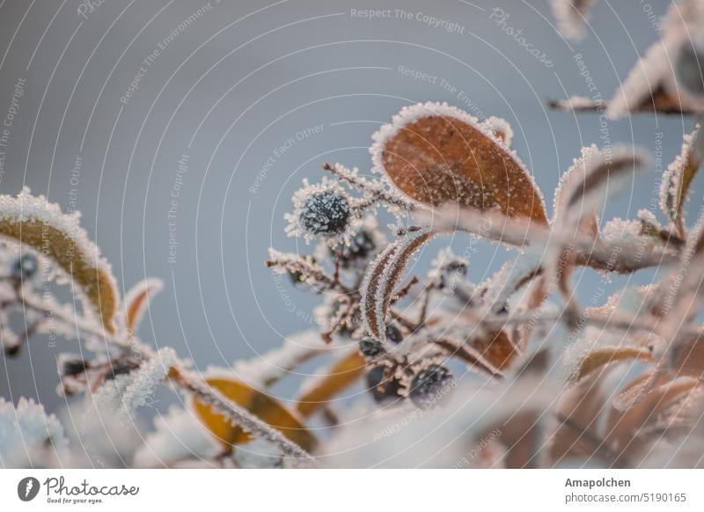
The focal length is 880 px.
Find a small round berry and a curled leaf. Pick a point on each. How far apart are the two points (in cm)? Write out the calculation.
Small round berry: pixel (325, 213), depth ≈ 14.4 cm
Curled leaf: pixel (454, 162), depth ≈ 14.3 cm
Difference across the image ≈ 2.3 cm
Depth difference = 14.4 - 14.3 = 0.1 cm
Straight-line distance = sqrt(difference across the image^2 + depth difference^2) = sqrt(2.3^2 + 0.1^2) = 2.3 cm
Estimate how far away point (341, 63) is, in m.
0.149
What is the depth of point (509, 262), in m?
0.146
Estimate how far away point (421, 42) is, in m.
0.149
